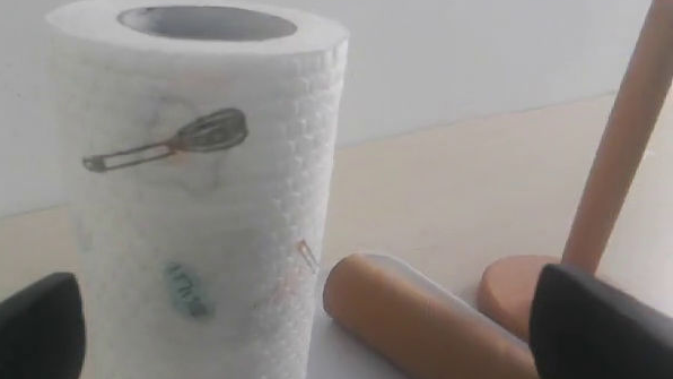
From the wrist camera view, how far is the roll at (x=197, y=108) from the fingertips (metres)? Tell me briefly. The gap is 0.059 m.
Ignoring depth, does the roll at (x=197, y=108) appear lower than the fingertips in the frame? No.
